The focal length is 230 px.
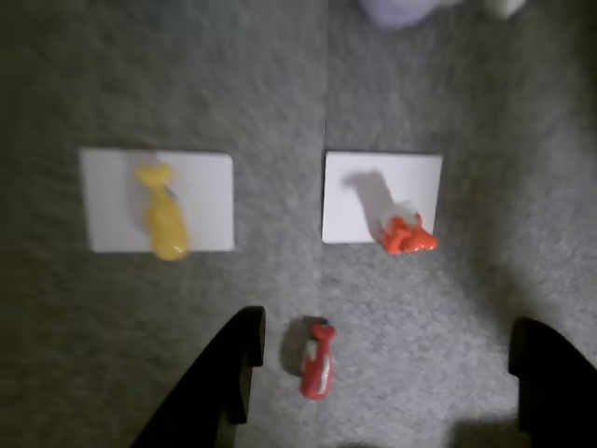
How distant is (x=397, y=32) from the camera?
22.7cm

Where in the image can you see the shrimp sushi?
(407, 235)

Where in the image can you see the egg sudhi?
(163, 214)

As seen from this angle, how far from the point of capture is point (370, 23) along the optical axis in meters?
0.223

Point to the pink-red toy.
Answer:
(317,362)
